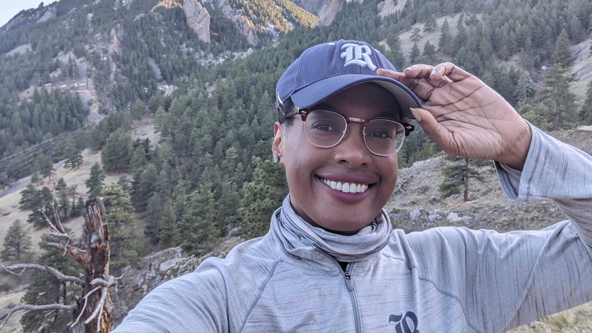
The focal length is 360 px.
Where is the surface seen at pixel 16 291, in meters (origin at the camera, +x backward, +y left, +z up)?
(-32.47, 25.16, -11.22)

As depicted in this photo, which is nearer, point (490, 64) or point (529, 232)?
point (529, 232)

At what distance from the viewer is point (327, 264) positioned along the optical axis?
1.66 m

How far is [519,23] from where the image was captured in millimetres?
59219

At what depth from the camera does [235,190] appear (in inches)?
1262

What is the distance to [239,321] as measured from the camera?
4.72ft

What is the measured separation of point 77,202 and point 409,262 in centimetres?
4866

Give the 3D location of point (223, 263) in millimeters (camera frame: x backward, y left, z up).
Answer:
(-1580, 317, -424)

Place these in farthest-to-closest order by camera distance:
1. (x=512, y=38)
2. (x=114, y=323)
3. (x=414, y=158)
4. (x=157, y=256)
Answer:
(x=512, y=38) > (x=414, y=158) > (x=157, y=256) > (x=114, y=323)

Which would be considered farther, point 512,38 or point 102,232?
point 512,38

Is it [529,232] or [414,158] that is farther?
[414,158]

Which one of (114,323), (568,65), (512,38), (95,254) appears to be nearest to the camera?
(95,254)

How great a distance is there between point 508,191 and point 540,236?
1.28 feet

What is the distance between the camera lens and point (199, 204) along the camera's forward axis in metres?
27.2

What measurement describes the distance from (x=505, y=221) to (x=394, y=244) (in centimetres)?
1400

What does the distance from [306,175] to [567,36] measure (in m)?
64.8

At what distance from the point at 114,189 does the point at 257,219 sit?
39.8ft

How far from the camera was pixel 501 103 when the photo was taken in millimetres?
1843

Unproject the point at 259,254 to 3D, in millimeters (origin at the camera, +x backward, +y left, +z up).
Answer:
(-1728, 177, -421)

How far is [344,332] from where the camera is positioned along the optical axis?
1499 mm

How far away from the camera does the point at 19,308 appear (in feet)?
17.2

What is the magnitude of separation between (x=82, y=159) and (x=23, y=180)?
660 inches

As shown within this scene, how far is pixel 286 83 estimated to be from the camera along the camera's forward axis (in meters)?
1.90
